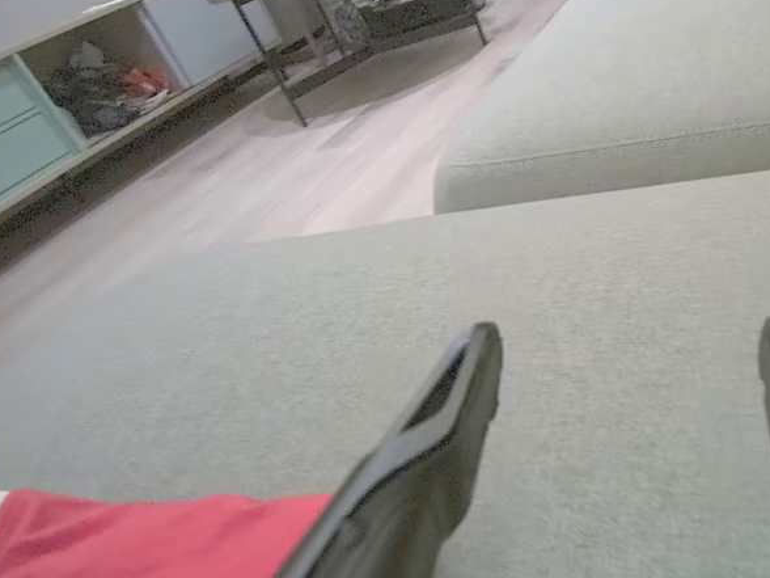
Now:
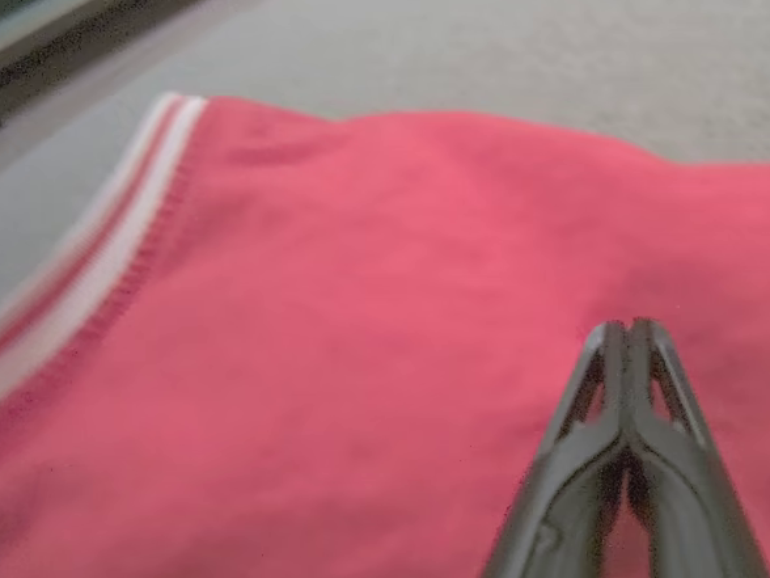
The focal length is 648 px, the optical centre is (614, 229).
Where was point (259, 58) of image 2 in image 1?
[47, 411]
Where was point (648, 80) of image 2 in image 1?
[324, 425]
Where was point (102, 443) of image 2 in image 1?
out of view
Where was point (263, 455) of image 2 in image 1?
out of view
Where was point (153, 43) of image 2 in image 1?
out of view
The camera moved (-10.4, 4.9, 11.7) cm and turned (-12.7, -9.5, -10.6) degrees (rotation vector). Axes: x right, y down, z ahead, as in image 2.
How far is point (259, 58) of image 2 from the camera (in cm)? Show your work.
Match in image 1: (47, 411)
Lens distortion: too large to triangulate
Estimated depth ≈ 34.3 cm
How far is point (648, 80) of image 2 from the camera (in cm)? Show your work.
Match in image 1: (324, 425)
Lens distortion: small
With the camera's turn undone = (324, 425) rotated by (12.7, 9.5, 10.6) degrees = (437, 228)
Disparity in x = 437 − 648 = -211 px
Pixels from centre = 437 − 614 = -177 px
Depth = (focal length × move right − pixels from centre × move ahead) / disparity = (648 × (-10.4) − (-177) × 11.7) / (-211) = (-6739.2 − (-2070.9)) / (-211) = -4668.3 / (-211) = 22.1 cm
